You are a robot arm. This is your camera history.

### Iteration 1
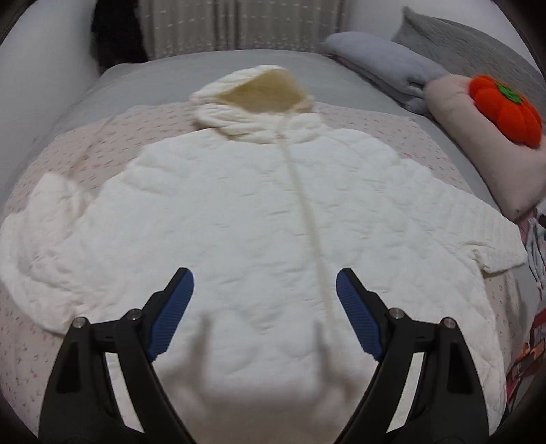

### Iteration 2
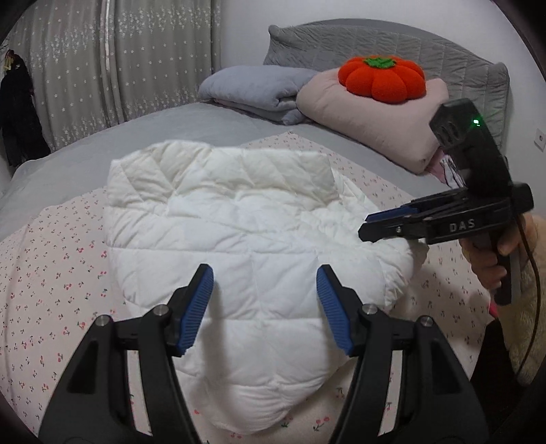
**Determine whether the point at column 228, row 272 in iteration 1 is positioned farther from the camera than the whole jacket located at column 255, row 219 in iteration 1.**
no

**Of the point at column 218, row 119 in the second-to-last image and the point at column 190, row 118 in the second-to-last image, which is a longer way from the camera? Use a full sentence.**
Comparing the point at column 218, row 119 in the second-to-last image with the point at column 190, row 118 in the second-to-last image, the object at greater depth is the point at column 190, row 118 in the second-to-last image.


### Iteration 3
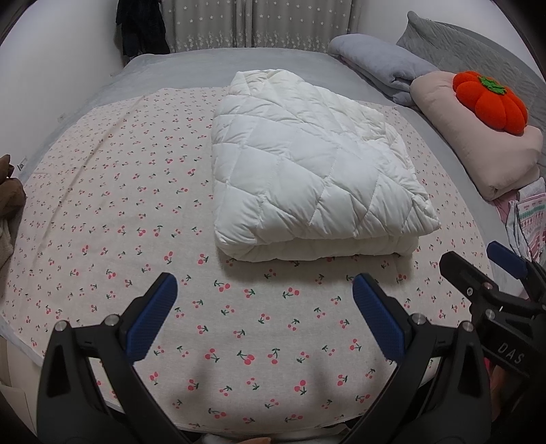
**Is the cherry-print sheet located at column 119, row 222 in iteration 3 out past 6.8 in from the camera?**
yes

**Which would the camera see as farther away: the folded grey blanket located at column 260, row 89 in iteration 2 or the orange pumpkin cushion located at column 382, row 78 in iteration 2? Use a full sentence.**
Of the folded grey blanket located at column 260, row 89 in iteration 2 and the orange pumpkin cushion located at column 382, row 78 in iteration 2, the one with the larger depth is the folded grey blanket.

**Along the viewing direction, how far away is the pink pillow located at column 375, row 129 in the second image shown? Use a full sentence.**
Measured from the camera, the pink pillow located at column 375, row 129 in the second image shown is 22.5 in away.

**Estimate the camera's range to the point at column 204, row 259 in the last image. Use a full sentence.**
The estimated depth of the point at column 204, row 259 in the last image from the camera is 9.2 in.

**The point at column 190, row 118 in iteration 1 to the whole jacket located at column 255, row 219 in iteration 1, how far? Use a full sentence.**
The vector from the point at column 190, row 118 in iteration 1 to the whole jacket located at column 255, row 219 in iteration 1 has a length of 11.8 in.

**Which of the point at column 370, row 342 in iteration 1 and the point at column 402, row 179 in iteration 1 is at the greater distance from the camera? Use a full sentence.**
Of the point at column 370, row 342 in iteration 1 and the point at column 402, row 179 in iteration 1, the one sitting further away is the point at column 402, row 179 in iteration 1.

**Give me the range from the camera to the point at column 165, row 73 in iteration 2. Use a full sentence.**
The point at column 165, row 73 in iteration 2 appears at a camera distance of 64.5 in.

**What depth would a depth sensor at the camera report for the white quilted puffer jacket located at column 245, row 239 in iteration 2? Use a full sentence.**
Looking through the camera, the white quilted puffer jacket located at column 245, row 239 in iteration 2 is about 5.8 in away.

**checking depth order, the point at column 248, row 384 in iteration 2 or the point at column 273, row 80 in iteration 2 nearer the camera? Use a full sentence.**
When the point at column 248, row 384 in iteration 2 and the point at column 273, row 80 in iteration 2 are compared by distance to the camera, the closer is the point at column 248, row 384 in iteration 2.

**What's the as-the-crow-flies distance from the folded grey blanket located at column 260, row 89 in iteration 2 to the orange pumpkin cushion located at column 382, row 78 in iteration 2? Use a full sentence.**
The segment joining the folded grey blanket located at column 260, row 89 in iteration 2 and the orange pumpkin cushion located at column 382, row 78 in iteration 2 has a length of 19.9 in.

